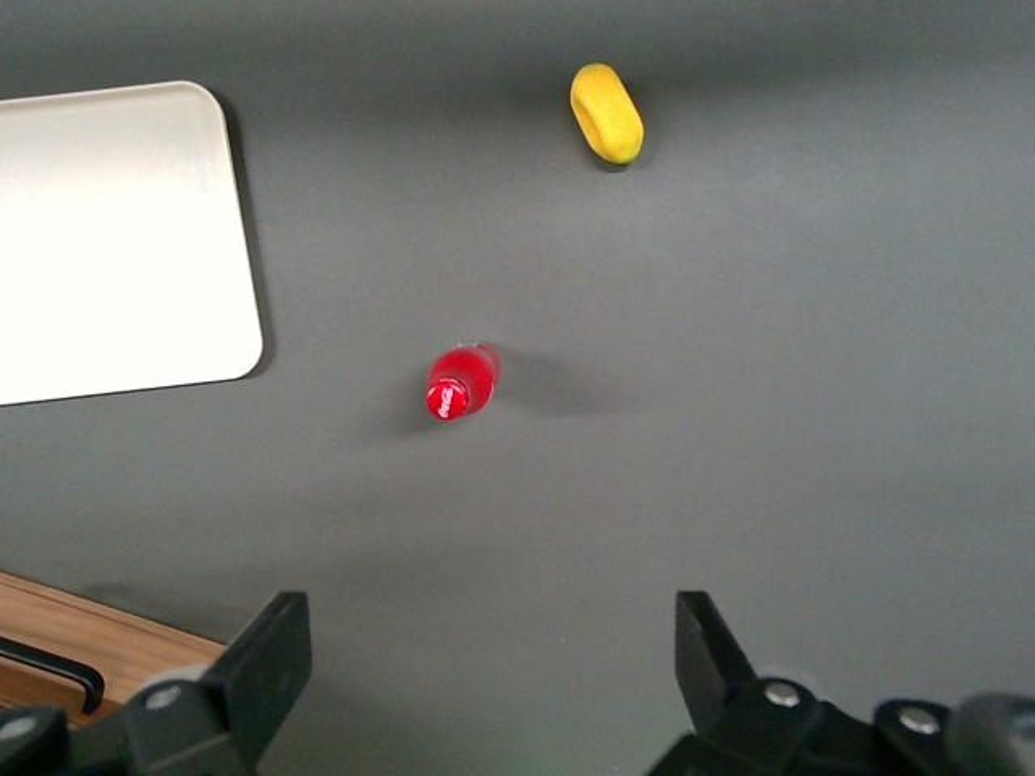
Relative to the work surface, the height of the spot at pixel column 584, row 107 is 32 mm.
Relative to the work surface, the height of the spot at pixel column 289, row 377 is 0 mm.
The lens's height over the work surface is 605 mm.
